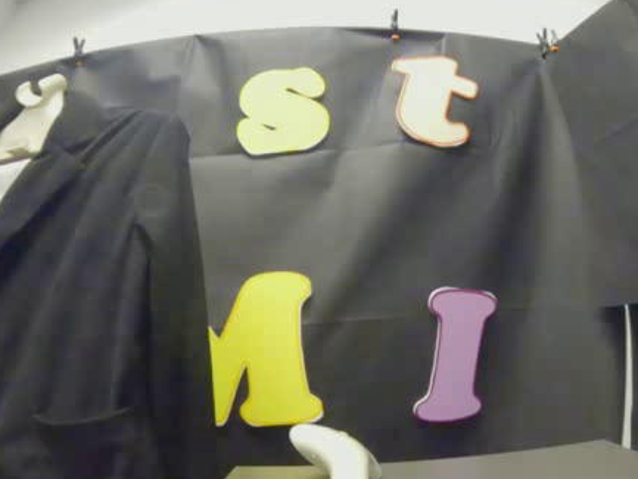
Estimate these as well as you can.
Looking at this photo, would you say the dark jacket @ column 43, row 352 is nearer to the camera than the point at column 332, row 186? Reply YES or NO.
YES
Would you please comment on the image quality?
Slightly soft and a bit washed out
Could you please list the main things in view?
Jacket, hanger, cut-out letters, black backdrop, clips
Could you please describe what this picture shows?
A dark jacket hangs on a pale hanger in front of a black backdrop decorated with colourful cut-out letters and held up by clips.
